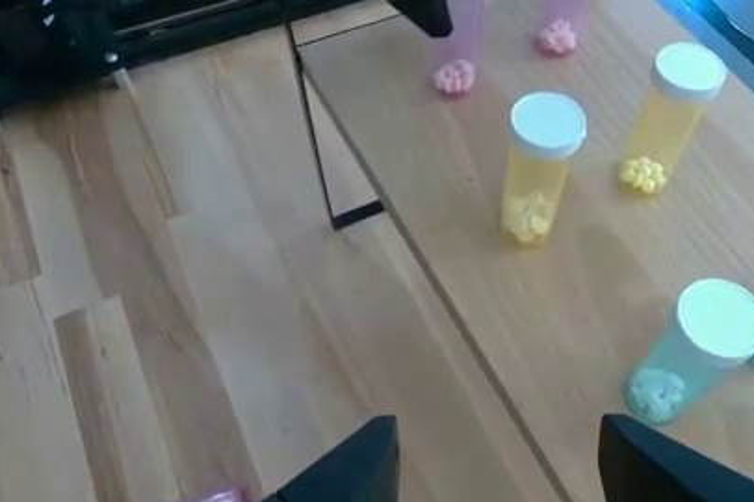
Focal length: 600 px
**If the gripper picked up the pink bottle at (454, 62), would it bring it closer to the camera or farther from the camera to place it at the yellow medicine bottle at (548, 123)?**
closer

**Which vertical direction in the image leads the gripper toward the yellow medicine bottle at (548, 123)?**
up

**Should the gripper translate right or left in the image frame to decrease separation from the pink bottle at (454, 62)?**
left

